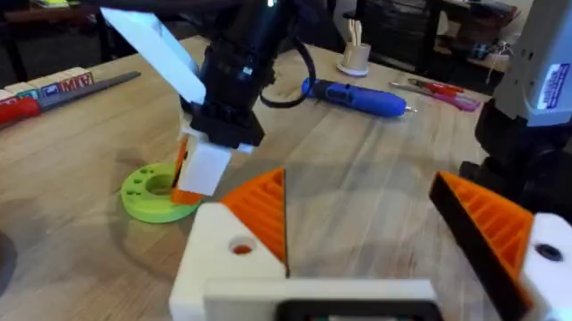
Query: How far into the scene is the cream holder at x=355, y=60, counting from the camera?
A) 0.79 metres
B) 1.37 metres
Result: A) 0.79 metres
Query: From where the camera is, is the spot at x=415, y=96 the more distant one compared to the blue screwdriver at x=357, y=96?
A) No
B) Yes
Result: B) Yes
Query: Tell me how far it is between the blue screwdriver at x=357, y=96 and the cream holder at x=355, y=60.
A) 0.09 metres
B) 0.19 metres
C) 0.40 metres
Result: B) 0.19 metres
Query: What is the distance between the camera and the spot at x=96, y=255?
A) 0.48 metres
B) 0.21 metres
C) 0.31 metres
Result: C) 0.31 metres
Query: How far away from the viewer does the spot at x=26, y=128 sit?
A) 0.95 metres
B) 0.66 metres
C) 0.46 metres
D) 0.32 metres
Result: C) 0.46 metres
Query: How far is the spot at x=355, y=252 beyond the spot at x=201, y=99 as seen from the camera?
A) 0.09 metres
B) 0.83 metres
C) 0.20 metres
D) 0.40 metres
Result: A) 0.09 metres
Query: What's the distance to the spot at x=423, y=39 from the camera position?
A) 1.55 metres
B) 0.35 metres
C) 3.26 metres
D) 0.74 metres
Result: A) 1.55 metres
